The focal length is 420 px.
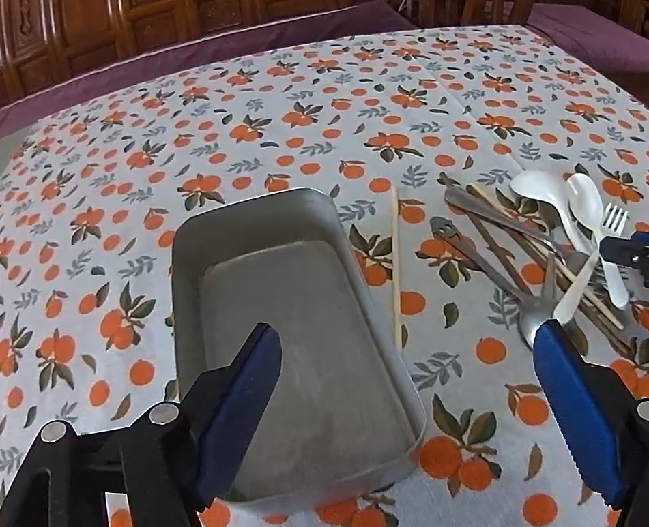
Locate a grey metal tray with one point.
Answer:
(286,343)

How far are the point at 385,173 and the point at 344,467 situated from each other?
0.275 metres

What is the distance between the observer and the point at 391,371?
26.4 cm

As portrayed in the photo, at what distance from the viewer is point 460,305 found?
0.292 metres

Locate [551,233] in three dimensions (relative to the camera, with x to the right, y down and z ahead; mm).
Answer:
(193, -23, 321)

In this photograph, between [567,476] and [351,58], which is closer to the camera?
[567,476]

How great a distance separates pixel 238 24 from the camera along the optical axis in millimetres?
1155

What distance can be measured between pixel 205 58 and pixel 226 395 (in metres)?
1.115

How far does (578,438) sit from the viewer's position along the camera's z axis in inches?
2.78

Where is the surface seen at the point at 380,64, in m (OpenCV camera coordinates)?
(0.077, -0.301, 0.582)

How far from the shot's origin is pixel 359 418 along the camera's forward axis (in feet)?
0.812

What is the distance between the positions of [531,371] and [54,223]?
50.0 centimetres

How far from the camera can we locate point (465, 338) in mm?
274

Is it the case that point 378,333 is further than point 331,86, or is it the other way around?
point 331,86

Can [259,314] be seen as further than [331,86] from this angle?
No

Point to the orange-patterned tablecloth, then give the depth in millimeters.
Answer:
(341, 111), 492 millimeters

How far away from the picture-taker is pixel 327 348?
11.09 inches

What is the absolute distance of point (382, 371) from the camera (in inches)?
10.48

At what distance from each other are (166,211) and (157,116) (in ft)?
0.750
